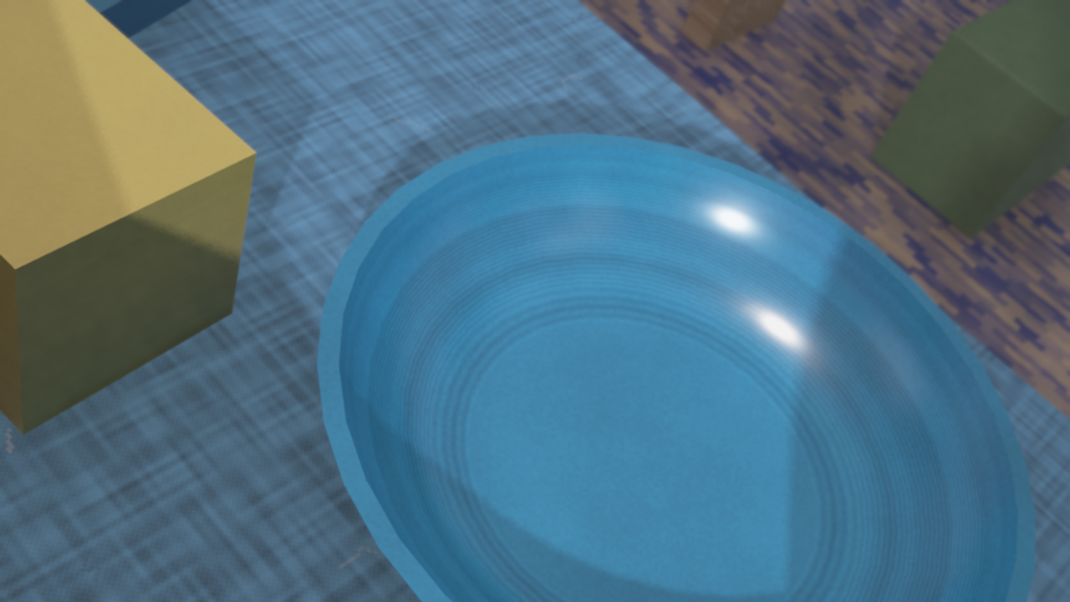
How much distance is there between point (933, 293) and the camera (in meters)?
1.73

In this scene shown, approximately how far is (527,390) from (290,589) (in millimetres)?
51

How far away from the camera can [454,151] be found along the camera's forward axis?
0.24 meters

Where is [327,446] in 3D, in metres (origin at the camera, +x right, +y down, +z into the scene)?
(-0.032, 0.023, 0.189)

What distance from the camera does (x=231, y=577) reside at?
0.17 metres

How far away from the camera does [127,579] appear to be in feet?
0.55

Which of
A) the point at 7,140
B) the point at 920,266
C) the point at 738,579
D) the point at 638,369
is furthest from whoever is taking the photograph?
the point at 920,266

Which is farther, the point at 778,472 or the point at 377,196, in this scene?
the point at 377,196

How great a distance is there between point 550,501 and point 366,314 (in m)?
0.04

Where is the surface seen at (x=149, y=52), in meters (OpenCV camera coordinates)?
(-0.074, -0.048, 0.236)

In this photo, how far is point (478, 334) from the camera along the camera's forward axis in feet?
0.67

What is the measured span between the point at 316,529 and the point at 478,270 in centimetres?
5.3

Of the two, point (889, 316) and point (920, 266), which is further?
point (920, 266)

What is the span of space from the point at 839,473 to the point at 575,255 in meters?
0.06

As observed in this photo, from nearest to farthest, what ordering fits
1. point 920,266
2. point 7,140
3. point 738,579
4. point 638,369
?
point 7,140 → point 738,579 → point 638,369 → point 920,266

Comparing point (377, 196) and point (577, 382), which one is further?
point (377, 196)

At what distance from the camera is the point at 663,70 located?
1901 mm

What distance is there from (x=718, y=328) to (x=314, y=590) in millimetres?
89

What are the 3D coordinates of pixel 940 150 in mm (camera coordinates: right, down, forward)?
(602, -223, 1811)

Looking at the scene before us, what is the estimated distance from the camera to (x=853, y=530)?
0.20 meters

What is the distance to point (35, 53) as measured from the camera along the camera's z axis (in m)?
0.17

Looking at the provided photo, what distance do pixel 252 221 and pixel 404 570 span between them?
0.282 feet

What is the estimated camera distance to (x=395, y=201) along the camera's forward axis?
19.3 cm
